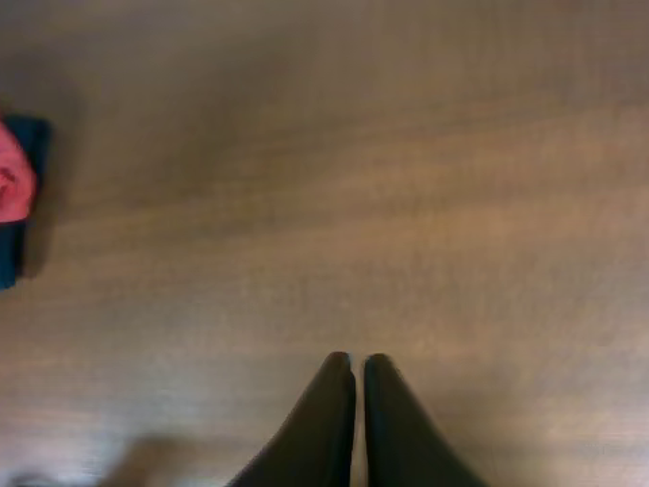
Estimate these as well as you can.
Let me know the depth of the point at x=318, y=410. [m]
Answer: Estimated at 0.068 m.
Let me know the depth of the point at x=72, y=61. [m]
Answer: Estimated at 0.613 m.
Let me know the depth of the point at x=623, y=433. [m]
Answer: Estimated at 0.290 m.
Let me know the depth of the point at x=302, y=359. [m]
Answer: Estimated at 0.400 m.
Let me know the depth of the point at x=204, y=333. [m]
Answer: Estimated at 0.449 m.
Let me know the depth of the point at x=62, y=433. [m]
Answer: Estimated at 0.504 m.
